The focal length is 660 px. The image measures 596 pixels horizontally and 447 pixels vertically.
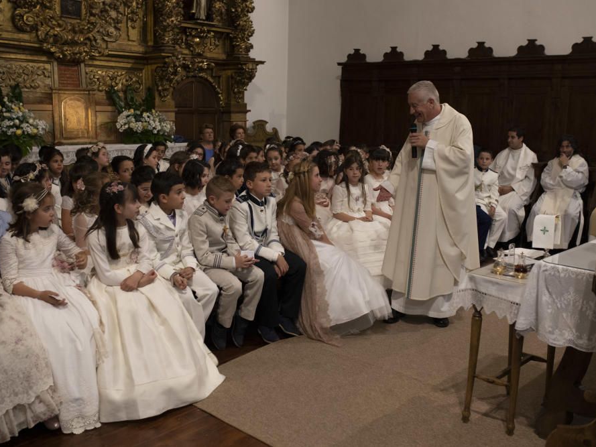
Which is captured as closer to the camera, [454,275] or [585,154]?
[454,275]

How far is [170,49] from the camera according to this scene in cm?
1087

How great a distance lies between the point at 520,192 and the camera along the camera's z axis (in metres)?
9.13

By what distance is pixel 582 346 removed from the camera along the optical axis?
3.26 m

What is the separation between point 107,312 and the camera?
397 centimetres

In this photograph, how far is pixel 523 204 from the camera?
29.3 ft

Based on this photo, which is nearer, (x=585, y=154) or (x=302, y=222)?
(x=302, y=222)

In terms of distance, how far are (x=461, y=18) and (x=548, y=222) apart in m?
8.37

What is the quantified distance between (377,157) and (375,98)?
586 centimetres

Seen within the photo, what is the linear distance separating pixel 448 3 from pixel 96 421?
9848mm

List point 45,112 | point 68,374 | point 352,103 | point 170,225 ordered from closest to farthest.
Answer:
point 68,374, point 170,225, point 45,112, point 352,103

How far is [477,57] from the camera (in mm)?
11012

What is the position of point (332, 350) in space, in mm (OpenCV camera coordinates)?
(255, 945, 4930)

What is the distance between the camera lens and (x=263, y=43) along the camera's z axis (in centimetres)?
1329

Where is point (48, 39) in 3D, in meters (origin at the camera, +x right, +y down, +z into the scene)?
(-3.65, -2.70, 9.73)

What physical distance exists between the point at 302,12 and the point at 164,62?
375cm

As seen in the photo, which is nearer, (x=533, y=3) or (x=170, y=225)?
(x=170, y=225)

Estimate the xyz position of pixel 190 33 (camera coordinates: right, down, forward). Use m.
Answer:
(-1.84, -3.25, 11.37)

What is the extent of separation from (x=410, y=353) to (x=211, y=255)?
165 cm

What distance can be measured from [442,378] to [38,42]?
789 cm

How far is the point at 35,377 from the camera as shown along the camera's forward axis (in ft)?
11.4

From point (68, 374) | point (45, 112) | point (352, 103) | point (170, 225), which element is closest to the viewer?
point (68, 374)

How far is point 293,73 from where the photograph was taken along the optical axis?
13745 millimetres
